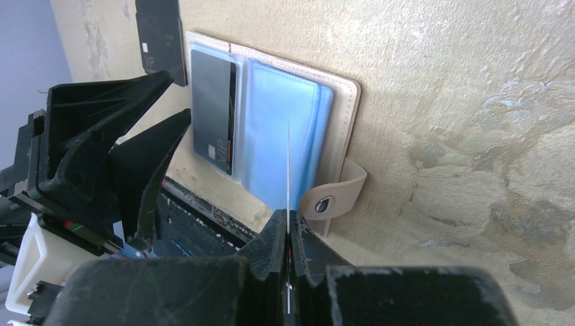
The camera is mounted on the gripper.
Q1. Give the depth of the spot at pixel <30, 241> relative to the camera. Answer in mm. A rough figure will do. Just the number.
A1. 156

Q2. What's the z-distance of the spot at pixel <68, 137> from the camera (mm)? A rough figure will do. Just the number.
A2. 186

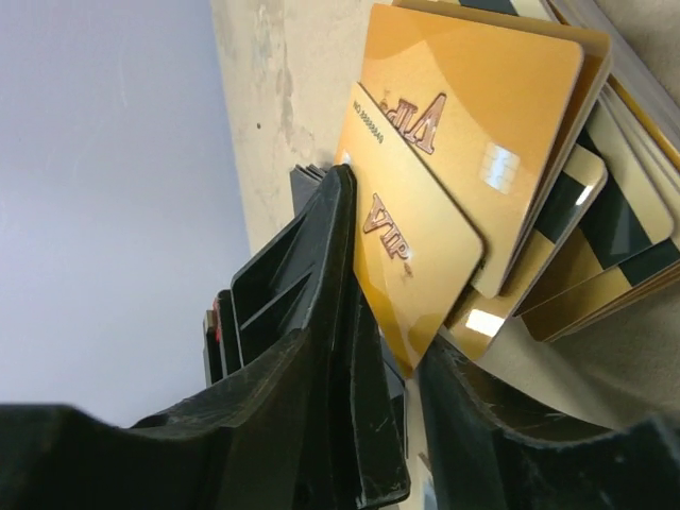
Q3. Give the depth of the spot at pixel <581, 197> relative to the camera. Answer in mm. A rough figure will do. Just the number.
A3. 85

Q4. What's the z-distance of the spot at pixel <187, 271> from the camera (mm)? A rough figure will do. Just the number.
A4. 698

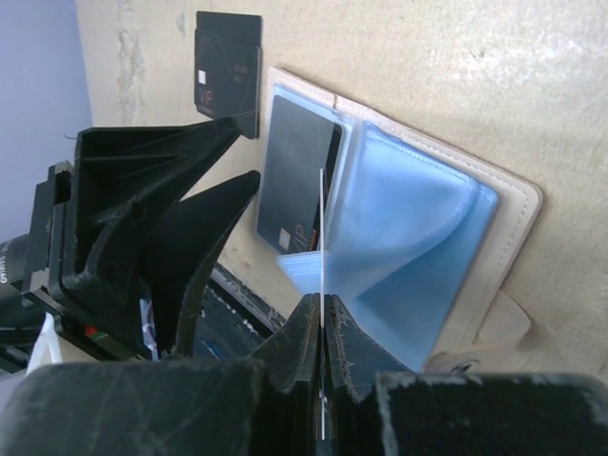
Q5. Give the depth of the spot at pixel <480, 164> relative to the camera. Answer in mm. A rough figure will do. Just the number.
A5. 143

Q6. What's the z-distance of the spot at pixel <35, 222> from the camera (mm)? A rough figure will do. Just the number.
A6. 191

